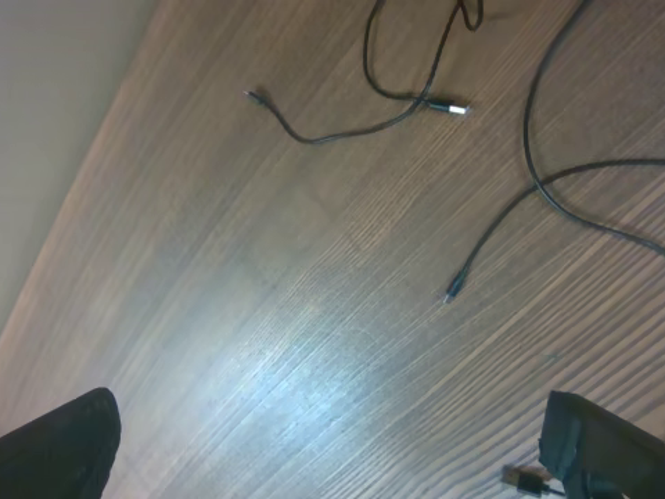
From where the picture was taken, the point at 477,309 is about thirty-six centimetres away.
The range from the camera to the point at 376,273 is forty centimetres.
The segment joining the point at 467,466 and the point at 403,307 has a length of fourteen centimetres.
The estimated distance from the point at 376,273 to the point at 608,444 is thirty-three centimetres.
From the look of it, the point at 467,466 is thirty-seven centimetres from the camera.
From the look of it, the point at 608,444 is seven centimetres from the camera.
Measured from the camera, the closer of the point at 403,307 and the point at 89,402 is the point at 89,402.
The camera sees the point at 218,160 at a depth of forty-eight centimetres.
